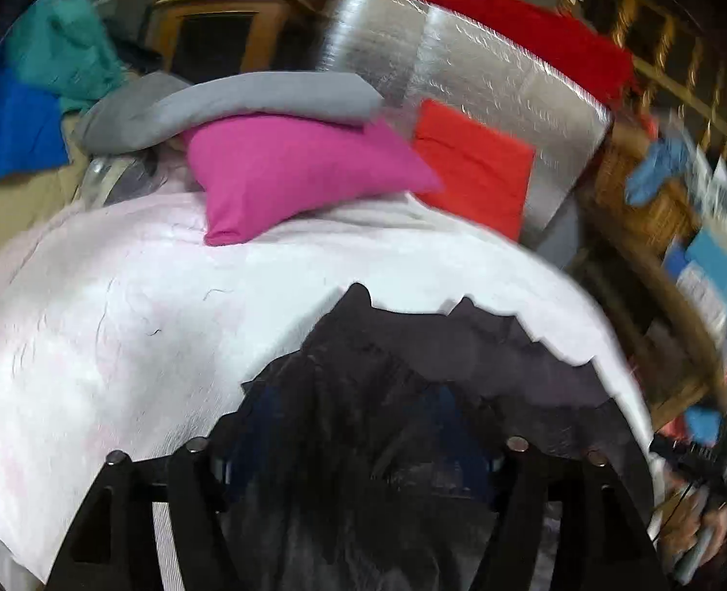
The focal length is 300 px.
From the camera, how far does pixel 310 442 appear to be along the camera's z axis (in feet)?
0.564

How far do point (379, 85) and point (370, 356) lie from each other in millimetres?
867

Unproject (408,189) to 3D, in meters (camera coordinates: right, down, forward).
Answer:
(0.070, -0.165, 0.441)

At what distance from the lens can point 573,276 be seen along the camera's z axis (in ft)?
3.355

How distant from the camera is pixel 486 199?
2.374 ft

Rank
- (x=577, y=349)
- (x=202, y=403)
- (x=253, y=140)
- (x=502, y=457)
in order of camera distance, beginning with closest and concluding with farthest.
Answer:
(x=502, y=457) < (x=202, y=403) < (x=253, y=140) < (x=577, y=349)

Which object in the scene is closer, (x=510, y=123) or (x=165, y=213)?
(x=165, y=213)

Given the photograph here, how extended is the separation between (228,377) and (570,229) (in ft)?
4.040

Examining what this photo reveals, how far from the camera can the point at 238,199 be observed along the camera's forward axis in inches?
11.68

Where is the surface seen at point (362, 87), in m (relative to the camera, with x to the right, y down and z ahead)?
(0.001, -0.265, 0.313)

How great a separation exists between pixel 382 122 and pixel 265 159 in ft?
0.669

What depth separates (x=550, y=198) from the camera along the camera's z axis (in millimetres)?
871

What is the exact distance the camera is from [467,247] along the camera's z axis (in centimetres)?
52.9

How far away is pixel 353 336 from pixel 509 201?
71.2 cm

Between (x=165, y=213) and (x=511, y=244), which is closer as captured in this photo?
(x=165, y=213)

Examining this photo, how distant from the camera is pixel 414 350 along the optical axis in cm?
27.0

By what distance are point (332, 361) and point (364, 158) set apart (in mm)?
269

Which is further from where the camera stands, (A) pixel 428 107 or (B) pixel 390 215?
(A) pixel 428 107

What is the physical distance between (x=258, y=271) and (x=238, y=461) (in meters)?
0.251

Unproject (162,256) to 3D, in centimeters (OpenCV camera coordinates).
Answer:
(-21.5, -4.4, 26.5)

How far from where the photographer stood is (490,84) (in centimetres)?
69.3

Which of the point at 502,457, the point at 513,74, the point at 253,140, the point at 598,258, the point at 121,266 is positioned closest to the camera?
the point at 502,457

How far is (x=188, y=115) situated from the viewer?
0.290 meters
